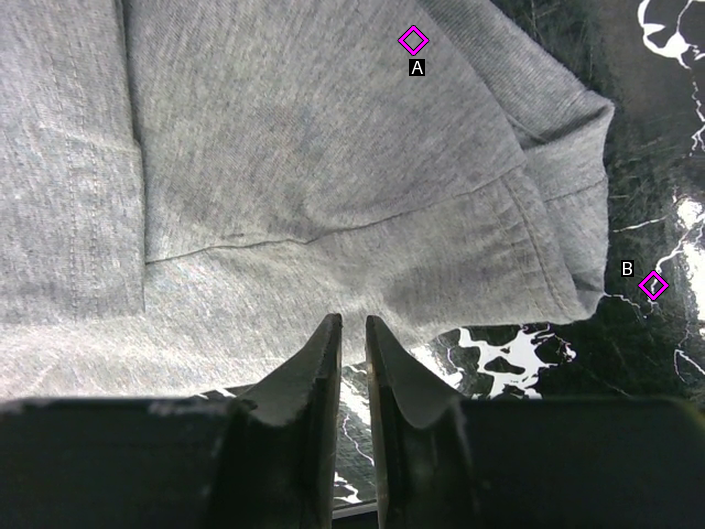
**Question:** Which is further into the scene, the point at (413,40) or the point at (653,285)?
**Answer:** The point at (653,285).

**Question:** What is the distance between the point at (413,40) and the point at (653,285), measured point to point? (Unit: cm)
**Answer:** 12.4 cm.

